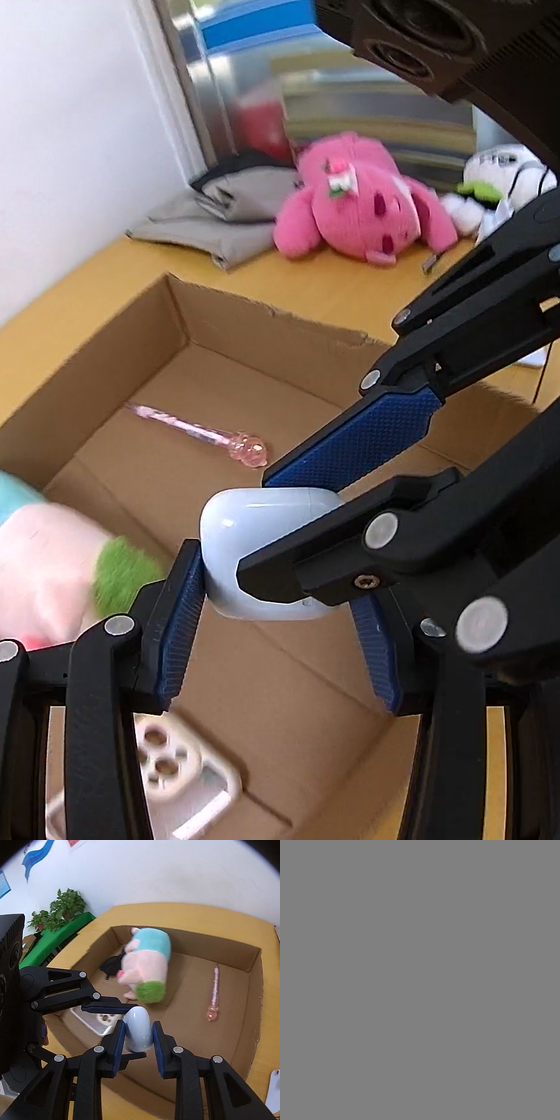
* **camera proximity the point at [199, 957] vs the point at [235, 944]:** The point at [235, 944].
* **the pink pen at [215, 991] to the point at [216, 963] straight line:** 0.09m.
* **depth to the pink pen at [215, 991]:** 0.26m.
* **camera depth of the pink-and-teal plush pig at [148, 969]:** 0.25m.
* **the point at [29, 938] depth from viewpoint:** 1.05m.
